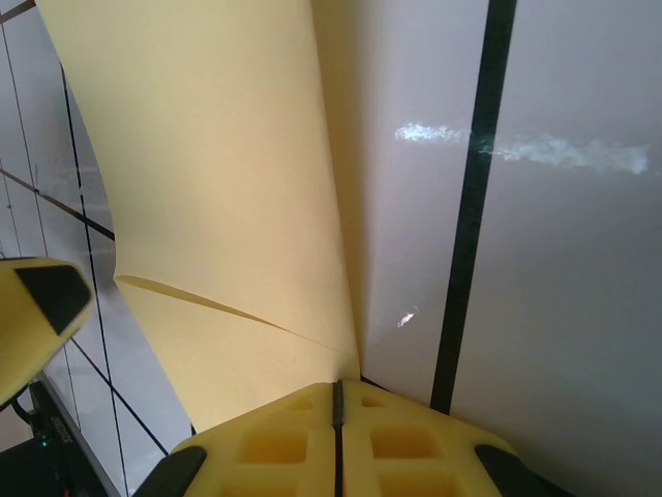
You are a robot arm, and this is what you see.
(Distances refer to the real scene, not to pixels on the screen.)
Please estimate how far the spot at pixel (630,294) lies from the spot at pixel (477,405). Answer in a sentence.
The segment joining the spot at pixel (630,294) and the spot at pixel (477,405) has a length of 1.2 inches.
Please estimate how far the spot at pixel (321,77) lies from the spot at pixel (224,213). Answer in a sentence.
The segment joining the spot at pixel (321,77) and the spot at pixel (224,213) has a length of 1.9 inches.
Please estimate how far the spot at pixel (403,18) lies from the spot at pixel (86,153). Answer in a sentence.
The segment joining the spot at pixel (403,18) and the spot at pixel (86,153) has a length of 6.7 inches.
what depth is the spot at pixel (86,153) at
Answer in a sentence.
The depth of the spot at pixel (86,153) is 7.3 inches.
Quick sanity check: the spot at pixel (224,213) more than 8 inches out from the camera? True or false?
False
